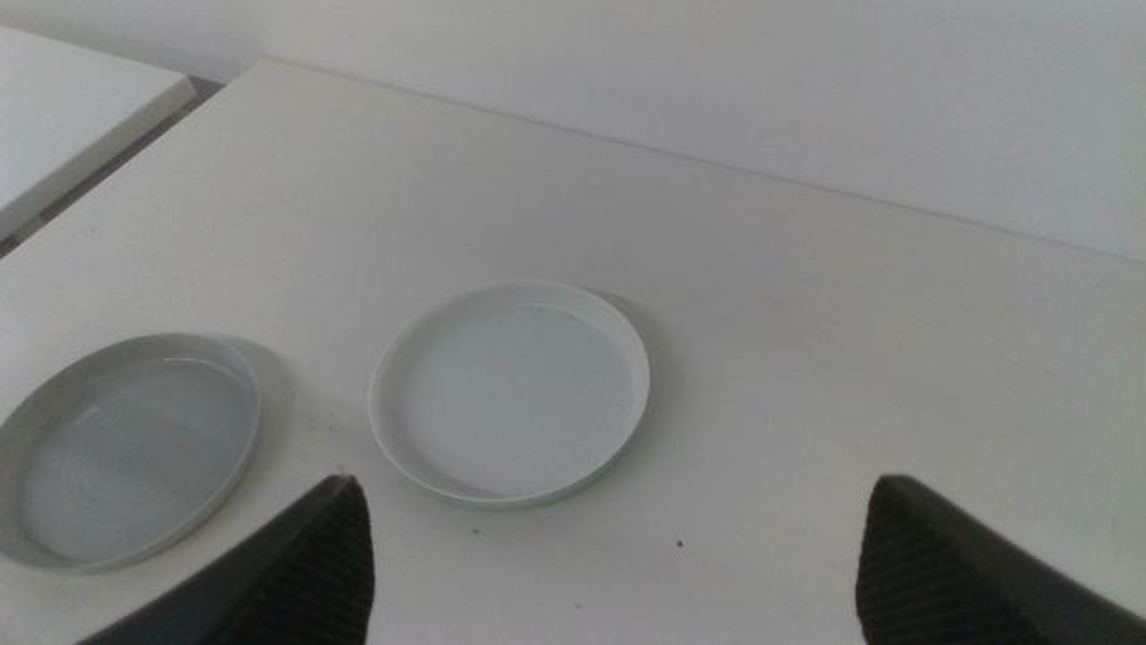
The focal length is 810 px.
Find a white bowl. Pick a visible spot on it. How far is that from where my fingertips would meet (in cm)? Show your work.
Where the fingertips would meet: pixel (618, 536), depth ≈ 11.9 cm
White bowl: pixel (511, 389), depth ≈ 55.7 cm
Forward = object depth − fingertip depth = 55.7 − 11.9 = 43.8 cm
Right of the fingertips ≈ -5.0 cm
Down from the fingertips ≈ 1.6 cm
Straight-line distance = √(forward² + right² + down²) = √(43.8² + (-5.0)² + 1.6²) = 44.1 cm
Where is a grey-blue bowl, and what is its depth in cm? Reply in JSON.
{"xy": [124, 447], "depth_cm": 55.0}
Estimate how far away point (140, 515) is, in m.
0.52
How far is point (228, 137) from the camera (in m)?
0.77
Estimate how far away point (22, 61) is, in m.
0.93
